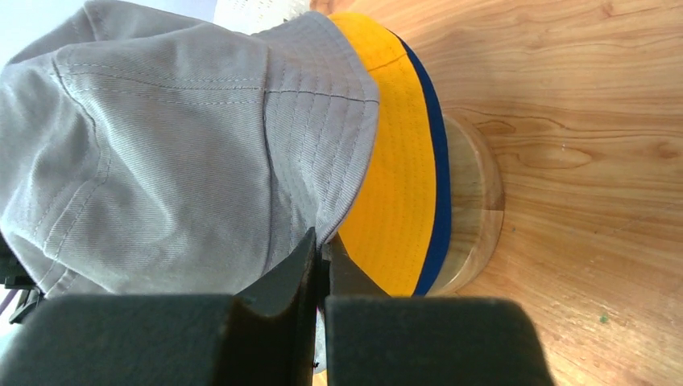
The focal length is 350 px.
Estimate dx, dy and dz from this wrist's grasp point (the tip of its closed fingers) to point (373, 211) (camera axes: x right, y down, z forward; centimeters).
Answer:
(2.4, -0.9, 3.0)

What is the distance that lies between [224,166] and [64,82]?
0.239 ft

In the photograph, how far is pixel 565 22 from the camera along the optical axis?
0.676 feet

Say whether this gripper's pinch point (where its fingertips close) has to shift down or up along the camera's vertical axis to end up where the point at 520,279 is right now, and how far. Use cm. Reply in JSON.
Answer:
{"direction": "down", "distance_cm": 3.7}

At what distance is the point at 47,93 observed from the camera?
14.6cm

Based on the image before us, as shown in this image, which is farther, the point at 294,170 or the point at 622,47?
the point at 622,47

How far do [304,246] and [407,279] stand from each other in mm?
91

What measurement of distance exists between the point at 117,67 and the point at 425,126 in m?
0.143

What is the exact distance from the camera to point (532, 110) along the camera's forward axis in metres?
0.220

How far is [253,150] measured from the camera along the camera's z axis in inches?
5.83

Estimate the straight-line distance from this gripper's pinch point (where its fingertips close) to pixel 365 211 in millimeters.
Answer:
36

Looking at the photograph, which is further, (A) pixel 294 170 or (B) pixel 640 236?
(B) pixel 640 236

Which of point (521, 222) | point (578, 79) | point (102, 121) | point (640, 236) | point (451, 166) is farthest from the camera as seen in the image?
point (451, 166)

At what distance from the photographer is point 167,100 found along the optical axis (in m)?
0.146

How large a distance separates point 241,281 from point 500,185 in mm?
177

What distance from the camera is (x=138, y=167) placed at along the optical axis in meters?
0.141

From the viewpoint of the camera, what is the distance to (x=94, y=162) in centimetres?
14.7

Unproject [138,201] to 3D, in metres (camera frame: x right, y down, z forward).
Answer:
(-0.083, 0.004, 0.144)

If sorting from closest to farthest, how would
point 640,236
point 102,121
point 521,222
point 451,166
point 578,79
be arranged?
point 102,121 < point 640,236 < point 578,79 < point 521,222 < point 451,166

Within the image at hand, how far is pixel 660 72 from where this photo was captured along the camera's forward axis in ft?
0.542

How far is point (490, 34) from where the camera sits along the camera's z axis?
0.252 meters

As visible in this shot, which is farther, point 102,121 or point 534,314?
point 534,314

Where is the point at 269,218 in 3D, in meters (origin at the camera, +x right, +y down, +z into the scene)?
(-0.029, 0.012, 0.148)

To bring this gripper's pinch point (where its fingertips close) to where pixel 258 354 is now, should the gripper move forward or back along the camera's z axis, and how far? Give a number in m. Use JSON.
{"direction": "back", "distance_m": 0.104}

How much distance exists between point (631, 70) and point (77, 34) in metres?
0.276

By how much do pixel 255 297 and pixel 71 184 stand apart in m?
0.121

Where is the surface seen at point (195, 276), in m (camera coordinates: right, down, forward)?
(-0.061, 0.037, 0.148)
